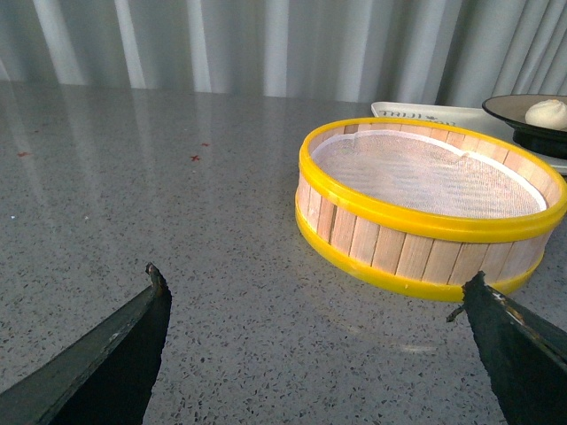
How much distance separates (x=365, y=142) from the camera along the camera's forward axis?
39.8 centimetres

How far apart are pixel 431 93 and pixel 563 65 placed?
0.776ft

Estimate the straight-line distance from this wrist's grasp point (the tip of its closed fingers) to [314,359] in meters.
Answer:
0.119

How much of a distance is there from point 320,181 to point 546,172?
0.203m

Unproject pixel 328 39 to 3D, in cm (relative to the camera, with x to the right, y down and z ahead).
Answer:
(8.8, -34.7, 68.5)

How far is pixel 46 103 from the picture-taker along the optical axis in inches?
25.53

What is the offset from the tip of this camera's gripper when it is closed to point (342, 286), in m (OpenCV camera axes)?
(0.034, 0.029, 0.156)

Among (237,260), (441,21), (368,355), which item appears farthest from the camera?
(441,21)

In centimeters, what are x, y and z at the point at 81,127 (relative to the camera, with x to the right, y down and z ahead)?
(-30.4, -13.6, 53.1)

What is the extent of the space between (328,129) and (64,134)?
0.388 meters

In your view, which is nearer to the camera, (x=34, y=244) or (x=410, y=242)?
(x=410, y=242)

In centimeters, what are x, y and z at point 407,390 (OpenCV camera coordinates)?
(6.7, 9.4, 18.9)

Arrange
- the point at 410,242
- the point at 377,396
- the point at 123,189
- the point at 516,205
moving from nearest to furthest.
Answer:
the point at 377,396
the point at 410,242
the point at 516,205
the point at 123,189

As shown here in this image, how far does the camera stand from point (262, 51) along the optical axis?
0.695 meters

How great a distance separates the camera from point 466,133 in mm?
377

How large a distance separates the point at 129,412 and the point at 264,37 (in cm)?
71.7

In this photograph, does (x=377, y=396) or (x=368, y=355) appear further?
(x=368, y=355)

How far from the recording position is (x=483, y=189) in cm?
34.4

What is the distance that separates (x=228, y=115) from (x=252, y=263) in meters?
0.421

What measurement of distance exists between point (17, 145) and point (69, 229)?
253mm

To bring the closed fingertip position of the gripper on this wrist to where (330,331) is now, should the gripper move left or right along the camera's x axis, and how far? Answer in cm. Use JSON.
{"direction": "right", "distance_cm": 2.1}

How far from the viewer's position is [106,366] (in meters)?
0.069

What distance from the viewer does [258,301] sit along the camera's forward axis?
0.241 m

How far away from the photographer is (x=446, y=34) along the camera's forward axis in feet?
2.117

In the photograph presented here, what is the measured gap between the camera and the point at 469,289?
0.098 meters

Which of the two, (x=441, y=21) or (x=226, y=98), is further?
(x=226, y=98)

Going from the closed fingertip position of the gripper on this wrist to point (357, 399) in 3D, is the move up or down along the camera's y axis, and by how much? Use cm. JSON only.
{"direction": "down", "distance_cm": 7.4}
